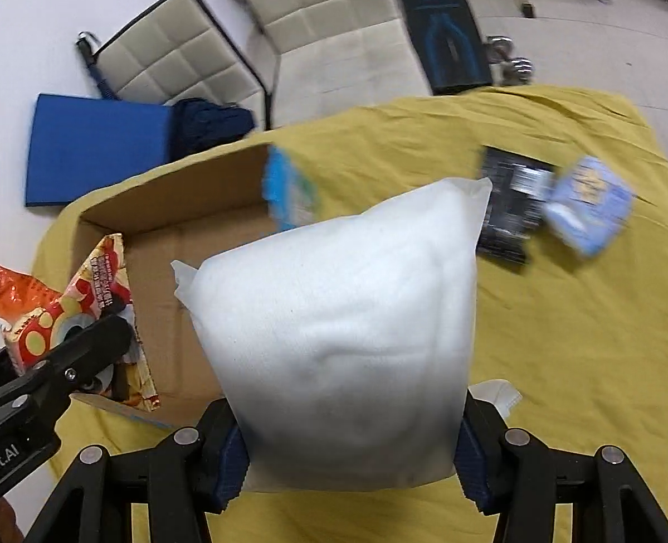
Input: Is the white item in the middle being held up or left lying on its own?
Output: It is being held between the two black gripper arms.
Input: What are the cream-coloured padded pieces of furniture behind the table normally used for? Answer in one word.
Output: Sitting
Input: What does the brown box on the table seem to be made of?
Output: It seems to be made of cardboard.
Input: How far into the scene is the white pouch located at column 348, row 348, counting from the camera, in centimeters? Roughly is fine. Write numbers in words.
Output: Nine centimetres.
